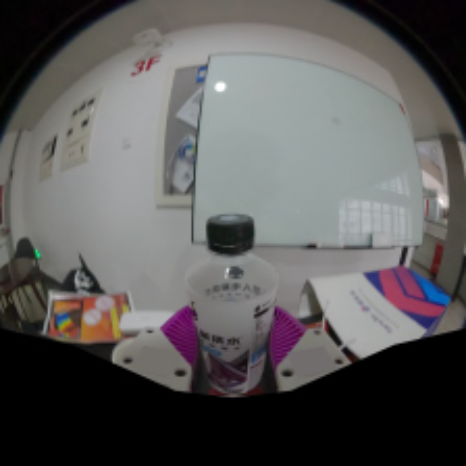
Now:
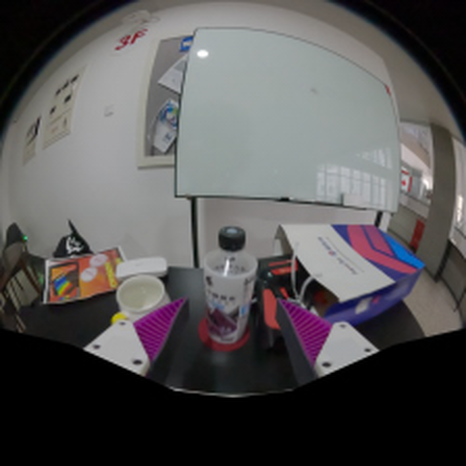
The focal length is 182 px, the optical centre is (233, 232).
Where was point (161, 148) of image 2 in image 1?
[180, 188]
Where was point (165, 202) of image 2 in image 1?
[183, 248]
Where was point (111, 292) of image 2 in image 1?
[112, 343]
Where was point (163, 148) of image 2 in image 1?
[182, 188]
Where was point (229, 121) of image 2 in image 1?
[250, 160]
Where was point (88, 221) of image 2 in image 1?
[104, 254]
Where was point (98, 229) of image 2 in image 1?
[114, 264]
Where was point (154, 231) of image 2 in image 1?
[172, 273]
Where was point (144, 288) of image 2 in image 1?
hidden
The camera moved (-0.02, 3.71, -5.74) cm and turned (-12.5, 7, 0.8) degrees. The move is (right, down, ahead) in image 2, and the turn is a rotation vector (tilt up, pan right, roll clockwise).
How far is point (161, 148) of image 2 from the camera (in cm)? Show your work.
Same point in image 1: (180, 188)
Lens distortion: too large to triangulate
Estimated depth ~ 94.0 cm
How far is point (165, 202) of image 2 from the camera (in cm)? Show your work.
Same point in image 1: (183, 248)
Lens distortion: small
With the camera's turn undone = (183, 248) rotated by (12.5, -7, -0.8) degrees = (158, 209)
Disparity in x = 158 - 165 = -7 px, too small to triangulate
Estimated depth ~ 109.8 cm
